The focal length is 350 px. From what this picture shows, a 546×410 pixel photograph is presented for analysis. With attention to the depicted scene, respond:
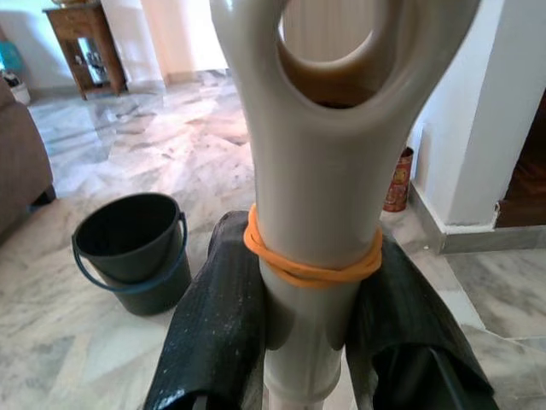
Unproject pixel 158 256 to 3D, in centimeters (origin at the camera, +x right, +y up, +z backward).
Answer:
(-29.7, -13.1, -87.7)

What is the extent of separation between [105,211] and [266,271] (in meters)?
1.06

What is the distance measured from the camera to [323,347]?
7.6 cm

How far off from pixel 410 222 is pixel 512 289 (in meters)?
0.36

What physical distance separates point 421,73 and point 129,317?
3.610 ft

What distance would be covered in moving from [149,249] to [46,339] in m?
0.44

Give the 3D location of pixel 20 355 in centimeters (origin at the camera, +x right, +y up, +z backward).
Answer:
(-68.8, -40.5, -93.5)

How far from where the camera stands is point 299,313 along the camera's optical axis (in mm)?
66

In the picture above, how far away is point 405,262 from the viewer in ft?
0.24

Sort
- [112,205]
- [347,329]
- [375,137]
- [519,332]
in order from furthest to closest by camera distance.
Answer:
[112,205] → [519,332] → [347,329] → [375,137]

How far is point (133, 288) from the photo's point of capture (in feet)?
2.91

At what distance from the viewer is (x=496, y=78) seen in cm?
77.4

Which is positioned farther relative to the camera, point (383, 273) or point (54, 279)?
point (54, 279)

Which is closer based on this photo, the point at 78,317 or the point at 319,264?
the point at 319,264

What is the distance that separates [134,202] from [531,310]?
3.684ft

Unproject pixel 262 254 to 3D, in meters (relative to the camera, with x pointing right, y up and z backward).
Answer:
(-0.002, -0.009, -0.060)

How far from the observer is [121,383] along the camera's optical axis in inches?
33.23

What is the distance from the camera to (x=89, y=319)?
1006 millimetres

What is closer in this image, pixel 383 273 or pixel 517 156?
pixel 383 273

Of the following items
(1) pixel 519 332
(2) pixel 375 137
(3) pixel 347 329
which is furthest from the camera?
(1) pixel 519 332

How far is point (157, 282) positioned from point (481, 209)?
91.0 centimetres

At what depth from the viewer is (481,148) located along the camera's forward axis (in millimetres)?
865

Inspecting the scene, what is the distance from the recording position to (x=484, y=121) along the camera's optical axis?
2.719 feet
